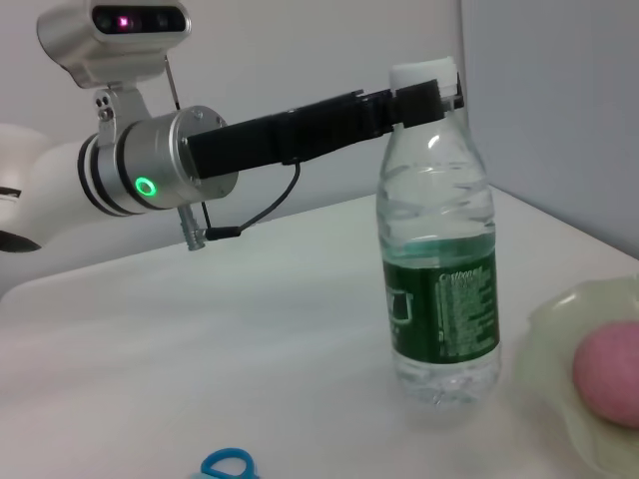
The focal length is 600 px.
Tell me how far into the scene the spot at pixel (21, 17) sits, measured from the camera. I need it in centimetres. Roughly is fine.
61 centimetres
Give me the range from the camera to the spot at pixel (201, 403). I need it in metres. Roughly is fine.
0.45 metres
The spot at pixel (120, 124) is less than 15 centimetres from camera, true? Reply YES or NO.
NO
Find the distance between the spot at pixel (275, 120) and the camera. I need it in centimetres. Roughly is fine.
30 centimetres
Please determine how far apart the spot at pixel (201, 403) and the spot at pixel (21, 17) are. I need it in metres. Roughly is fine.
0.43 metres
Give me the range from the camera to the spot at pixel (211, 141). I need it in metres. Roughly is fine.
0.31 metres
